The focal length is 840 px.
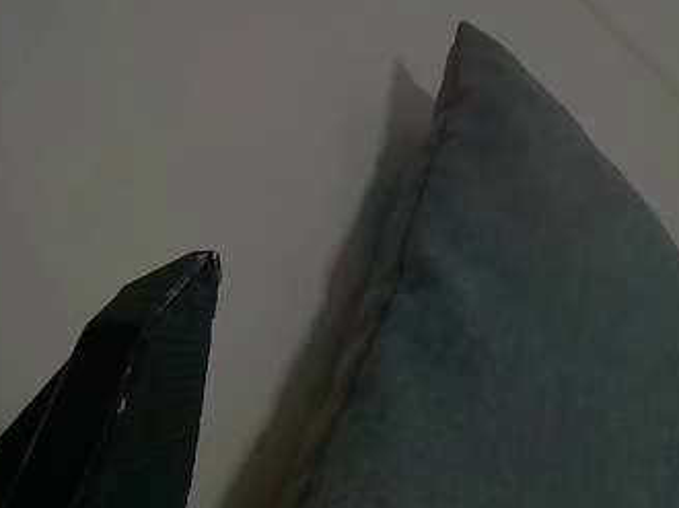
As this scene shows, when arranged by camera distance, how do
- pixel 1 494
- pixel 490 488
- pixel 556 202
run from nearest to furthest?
pixel 1 494
pixel 490 488
pixel 556 202

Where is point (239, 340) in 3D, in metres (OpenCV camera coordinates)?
(-0.046, 0.040, 0.402)

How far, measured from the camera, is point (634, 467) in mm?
363

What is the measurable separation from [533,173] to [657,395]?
0.126 m

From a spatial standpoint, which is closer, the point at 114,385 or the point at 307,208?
the point at 114,385

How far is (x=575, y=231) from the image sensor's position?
423 mm

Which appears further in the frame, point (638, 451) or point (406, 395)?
point (638, 451)

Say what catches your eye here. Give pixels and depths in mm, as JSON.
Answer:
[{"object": "pillow", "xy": [542, 387], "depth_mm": 348}]

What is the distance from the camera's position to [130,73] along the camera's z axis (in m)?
0.454

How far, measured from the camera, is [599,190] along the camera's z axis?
1.527 ft

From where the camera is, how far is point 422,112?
58.5cm

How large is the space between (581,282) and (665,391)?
0.073 meters

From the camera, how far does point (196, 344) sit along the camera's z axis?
0.105 metres

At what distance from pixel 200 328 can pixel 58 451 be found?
1.32 inches

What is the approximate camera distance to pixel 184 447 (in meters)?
0.100

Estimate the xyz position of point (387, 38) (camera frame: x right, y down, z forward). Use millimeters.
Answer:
(36, -163, 617)

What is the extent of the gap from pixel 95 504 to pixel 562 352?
0.318 metres

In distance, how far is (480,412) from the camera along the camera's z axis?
12.87 inches
